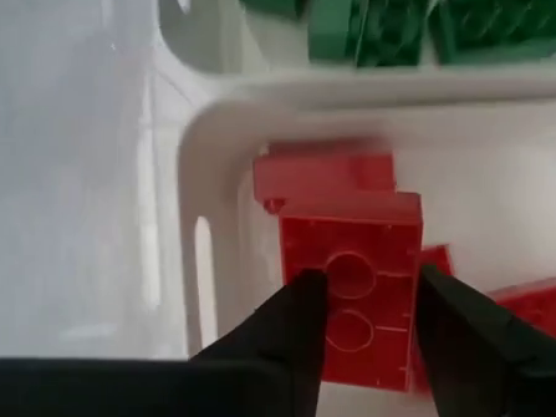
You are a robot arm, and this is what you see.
Input: Report the depth value at the white tray at 208,135.
a) 20.0 centimeters
b) 13.6 centimeters
c) 9.3 centimeters
Output: a)
Input: Distance between the red block at 352,279 and the white tray at 208,135 please
a) 46.3 centimeters
b) 24.4 centimeters
c) 87.9 centimeters
d) 12.9 centimeters
Output: d)
Input: What is the depth value of the point at 148,169?
a) 47.9 centimeters
b) 23.0 centimeters
Output: b)
Input: Which is at a greater distance from the camera, the point at 429,309 or the point at 148,4?
a) the point at 429,309
b) the point at 148,4
Output: b)
Input: Is the point at 486,279 nearer the camera than the red block at 352,279, or is it the reverse?
a) the red block at 352,279
b) the point at 486,279
Output: a)
Input: Distance of the point at 239,218 from camera < 30 centimeters?
a) No
b) Yes
Output: b)
Input: How far from the camera would you say the point at 49,273 is?
a) 22.8 centimeters
b) 39.2 centimeters
Output: a)
Input: Checking: how far is the point at 392,227 from my camera right now?
a) 16.4 centimeters
b) 30.7 centimeters
c) 8.7 centimeters
Output: c)
